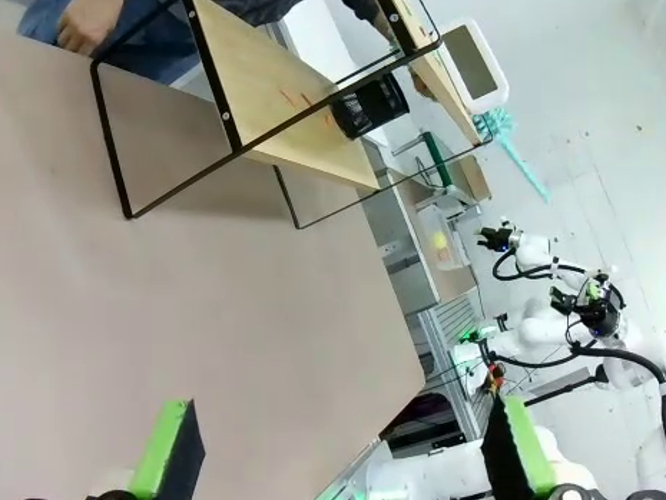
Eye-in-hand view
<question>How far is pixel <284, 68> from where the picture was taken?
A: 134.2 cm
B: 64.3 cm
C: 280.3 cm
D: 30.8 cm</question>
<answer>B</answer>
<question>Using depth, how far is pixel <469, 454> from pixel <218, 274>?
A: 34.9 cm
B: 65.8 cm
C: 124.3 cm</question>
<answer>B</answer>
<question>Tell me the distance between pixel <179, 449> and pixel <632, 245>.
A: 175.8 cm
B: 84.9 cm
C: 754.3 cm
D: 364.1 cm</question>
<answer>D</answer>
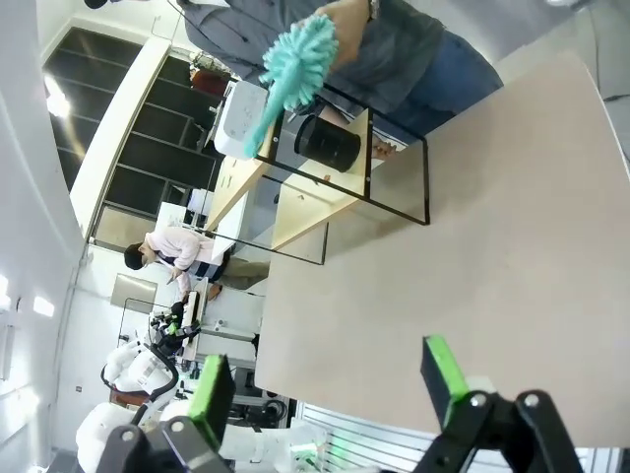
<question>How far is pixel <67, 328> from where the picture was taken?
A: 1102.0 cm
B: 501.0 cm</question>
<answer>B</answer>
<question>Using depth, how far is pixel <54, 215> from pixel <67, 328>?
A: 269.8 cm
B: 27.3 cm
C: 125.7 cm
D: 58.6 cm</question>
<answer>A</answer>
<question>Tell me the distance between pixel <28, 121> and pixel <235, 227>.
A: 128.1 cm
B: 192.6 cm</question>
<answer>B</answer>
